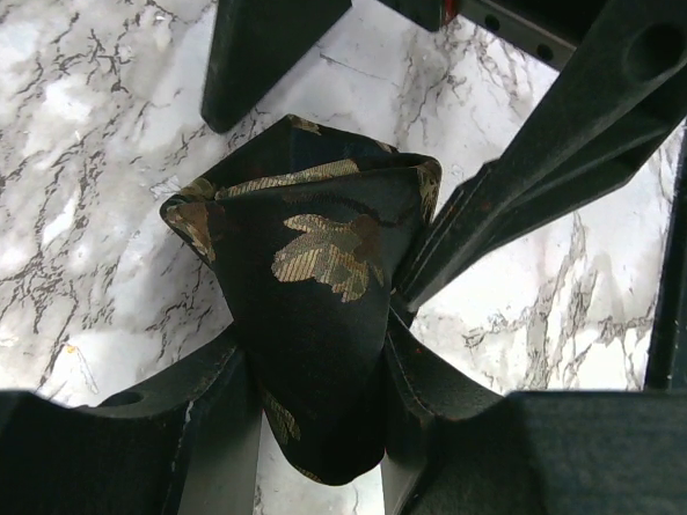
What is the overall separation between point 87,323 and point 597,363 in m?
0.252

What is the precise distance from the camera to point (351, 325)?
3.90 inches

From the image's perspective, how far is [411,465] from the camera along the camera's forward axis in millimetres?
72

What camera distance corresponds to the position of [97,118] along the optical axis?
166 millimetres

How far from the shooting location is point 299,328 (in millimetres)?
96

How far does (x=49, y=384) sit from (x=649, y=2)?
0.182m

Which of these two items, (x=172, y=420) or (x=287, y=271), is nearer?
(x=172, y=420)

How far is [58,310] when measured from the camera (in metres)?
0.149

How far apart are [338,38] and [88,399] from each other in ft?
0.615

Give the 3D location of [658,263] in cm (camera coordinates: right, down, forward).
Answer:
(20.5, 0.4, 29.4)

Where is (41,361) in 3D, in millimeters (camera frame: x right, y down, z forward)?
(-97, 34, 145)

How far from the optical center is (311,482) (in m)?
0.173

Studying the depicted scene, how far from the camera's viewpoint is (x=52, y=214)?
6.05 inches

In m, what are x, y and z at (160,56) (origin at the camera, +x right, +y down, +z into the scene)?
(-0.073, -0.081, 0.180)

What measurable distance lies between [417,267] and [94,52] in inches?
5.83

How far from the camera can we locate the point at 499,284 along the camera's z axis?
0.232 m

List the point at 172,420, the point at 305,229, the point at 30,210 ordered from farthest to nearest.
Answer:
the point at 30,210 → the point at 305,229 → the point at 172,420

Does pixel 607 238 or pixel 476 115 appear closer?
pixel 476 115

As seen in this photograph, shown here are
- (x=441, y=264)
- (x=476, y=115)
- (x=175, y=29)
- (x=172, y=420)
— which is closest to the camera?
(x=172, y=420)

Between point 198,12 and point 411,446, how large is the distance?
193 mm

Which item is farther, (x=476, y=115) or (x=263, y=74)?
(x=476, y=115)

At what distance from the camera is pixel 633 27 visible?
0.255 ft

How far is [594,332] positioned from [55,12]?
29.7 centimetres
